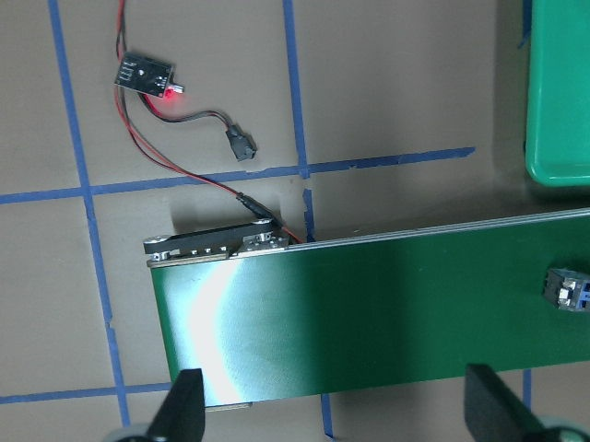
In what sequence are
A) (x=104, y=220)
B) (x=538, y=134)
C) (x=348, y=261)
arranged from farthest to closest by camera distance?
1. (x=104, y=220)
2. (x=538, y=134)
3. (x=348, y=261)

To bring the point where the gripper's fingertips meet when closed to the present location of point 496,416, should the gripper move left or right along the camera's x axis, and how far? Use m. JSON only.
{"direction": "right", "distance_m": 0.044}

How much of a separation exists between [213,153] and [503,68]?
0.319m

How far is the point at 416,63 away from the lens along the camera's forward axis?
17.55 inches

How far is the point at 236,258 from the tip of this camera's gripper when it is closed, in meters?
0.256

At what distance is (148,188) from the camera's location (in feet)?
1.533

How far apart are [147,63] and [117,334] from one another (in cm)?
30.4

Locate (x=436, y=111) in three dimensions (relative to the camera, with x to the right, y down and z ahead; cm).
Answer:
(14.8, -11.8, 45.4)

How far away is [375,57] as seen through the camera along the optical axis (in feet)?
1.459

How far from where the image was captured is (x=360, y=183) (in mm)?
466

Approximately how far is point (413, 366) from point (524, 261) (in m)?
0.148

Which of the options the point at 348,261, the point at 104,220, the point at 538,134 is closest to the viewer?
the point at 348,261

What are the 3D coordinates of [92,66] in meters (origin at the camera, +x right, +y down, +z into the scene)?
(-0.214, -0.163, 0.446)

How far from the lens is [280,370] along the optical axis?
1.391 ft

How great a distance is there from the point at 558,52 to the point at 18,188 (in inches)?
23.38

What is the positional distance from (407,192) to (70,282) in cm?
39.2

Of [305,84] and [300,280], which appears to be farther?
[305,84]

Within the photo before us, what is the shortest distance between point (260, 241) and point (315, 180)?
93 mm

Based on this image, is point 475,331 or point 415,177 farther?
point 415,177

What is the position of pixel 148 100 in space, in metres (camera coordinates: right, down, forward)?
(-0.157, -0.129, 0.450)

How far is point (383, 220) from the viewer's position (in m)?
0.473

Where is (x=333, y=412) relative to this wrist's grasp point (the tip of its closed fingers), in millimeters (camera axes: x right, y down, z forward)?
(30, 169, 351)

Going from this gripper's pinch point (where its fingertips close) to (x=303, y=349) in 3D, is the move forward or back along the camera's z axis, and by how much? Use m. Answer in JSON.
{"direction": "forward", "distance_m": 0.260}

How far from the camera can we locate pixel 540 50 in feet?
1.383

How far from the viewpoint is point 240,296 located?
411mm

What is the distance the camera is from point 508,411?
11.4cm

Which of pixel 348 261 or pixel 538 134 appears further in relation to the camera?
pixel 538 134
